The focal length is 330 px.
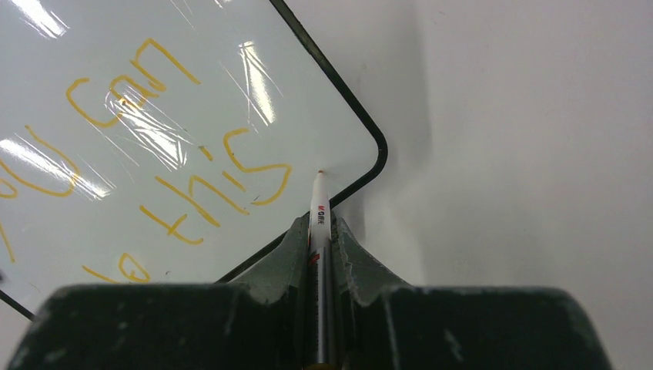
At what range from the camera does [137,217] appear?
22.1cm

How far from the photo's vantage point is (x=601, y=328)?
155 mm

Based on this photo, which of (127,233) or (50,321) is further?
(127,233)

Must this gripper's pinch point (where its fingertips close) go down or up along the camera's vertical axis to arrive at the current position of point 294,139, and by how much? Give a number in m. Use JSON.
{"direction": "up", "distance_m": 0.045}

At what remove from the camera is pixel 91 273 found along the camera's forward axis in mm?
240

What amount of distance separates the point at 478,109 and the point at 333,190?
0.379ft

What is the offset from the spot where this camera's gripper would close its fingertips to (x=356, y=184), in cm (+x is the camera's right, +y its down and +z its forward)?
(2.1, -1.8, 6.0)

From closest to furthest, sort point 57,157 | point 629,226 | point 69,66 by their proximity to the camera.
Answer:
1. point 629,226
2. point 69,66
3. point 57,157

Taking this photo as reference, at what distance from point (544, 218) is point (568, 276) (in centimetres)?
3.2

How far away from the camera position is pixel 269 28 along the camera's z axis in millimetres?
177

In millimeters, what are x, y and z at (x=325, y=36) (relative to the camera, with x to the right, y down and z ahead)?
(1, -156, 345)

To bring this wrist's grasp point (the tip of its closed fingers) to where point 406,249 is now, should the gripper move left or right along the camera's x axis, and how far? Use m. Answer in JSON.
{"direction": "right", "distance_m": 0.054}

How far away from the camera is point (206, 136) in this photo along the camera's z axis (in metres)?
0.20

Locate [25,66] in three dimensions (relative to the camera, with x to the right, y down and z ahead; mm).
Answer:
(-169, -67, 186)

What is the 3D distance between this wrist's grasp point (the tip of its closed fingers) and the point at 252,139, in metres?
0.08

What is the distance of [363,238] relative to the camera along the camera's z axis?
231 mm

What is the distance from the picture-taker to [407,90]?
264mm

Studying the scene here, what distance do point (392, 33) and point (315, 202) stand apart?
210mm

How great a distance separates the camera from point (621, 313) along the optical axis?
0.503 feet

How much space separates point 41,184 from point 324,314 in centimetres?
22.4

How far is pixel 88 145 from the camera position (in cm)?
20.3

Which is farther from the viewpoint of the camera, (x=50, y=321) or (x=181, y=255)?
(x=181, y=255)

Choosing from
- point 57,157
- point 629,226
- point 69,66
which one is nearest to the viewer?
point 629,226

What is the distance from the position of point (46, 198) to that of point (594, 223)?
327 millimetres

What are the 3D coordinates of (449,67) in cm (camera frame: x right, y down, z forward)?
(9.5, -9.1, 25.4)

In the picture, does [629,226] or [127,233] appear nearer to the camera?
[629,226]
